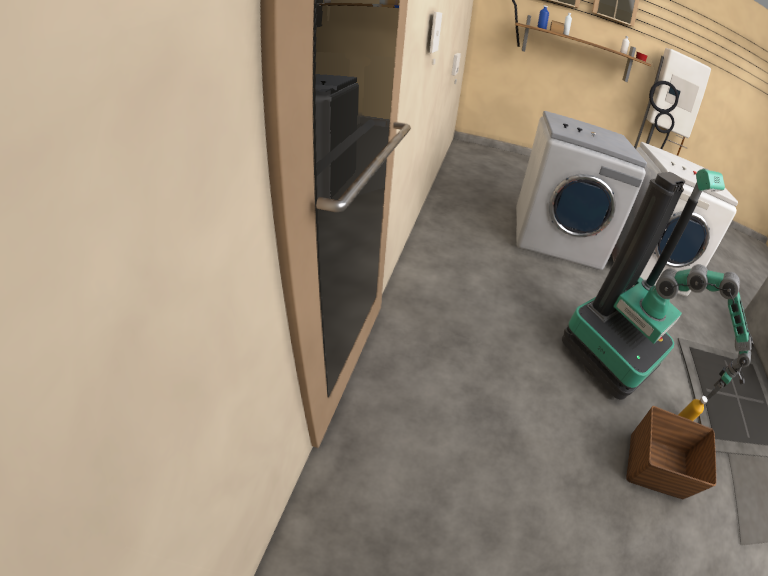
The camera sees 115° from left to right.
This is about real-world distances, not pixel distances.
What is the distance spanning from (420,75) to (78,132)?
1.754m

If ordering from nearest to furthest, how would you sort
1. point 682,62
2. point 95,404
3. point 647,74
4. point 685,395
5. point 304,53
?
1. point 95,404
2. point 304,53
3. point 685,395
4. point 682,62
5. point 647,74

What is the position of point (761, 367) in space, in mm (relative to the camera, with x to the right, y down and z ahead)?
(2830, 596, 1817)

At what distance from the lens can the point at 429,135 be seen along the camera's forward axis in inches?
95.87

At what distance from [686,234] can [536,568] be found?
89.81 inches

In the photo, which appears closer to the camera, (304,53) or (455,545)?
(304,53)

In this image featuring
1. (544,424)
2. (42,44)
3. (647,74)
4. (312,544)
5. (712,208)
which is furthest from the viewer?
(647,74)

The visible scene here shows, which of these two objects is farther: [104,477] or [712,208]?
[712,208]

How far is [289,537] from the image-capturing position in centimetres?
115.2

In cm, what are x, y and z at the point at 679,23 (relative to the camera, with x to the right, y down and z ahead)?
(315.7, -282.6, 249.8)

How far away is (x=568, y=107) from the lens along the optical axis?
361.5cm

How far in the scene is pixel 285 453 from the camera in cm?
113.0

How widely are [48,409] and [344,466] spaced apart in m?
1.261

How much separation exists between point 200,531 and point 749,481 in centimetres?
252.3

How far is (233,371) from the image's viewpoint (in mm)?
711

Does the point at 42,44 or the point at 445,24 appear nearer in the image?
the point at 42,44

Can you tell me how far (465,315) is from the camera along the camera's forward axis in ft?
6.796

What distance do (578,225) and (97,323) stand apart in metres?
2.581

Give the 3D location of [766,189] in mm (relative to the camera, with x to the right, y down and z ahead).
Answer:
(5017, -1292, 3084)

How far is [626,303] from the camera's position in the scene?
1593 mm

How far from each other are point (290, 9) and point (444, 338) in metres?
1.674

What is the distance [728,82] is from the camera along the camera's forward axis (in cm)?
261.7

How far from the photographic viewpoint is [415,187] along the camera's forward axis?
2.387 meters
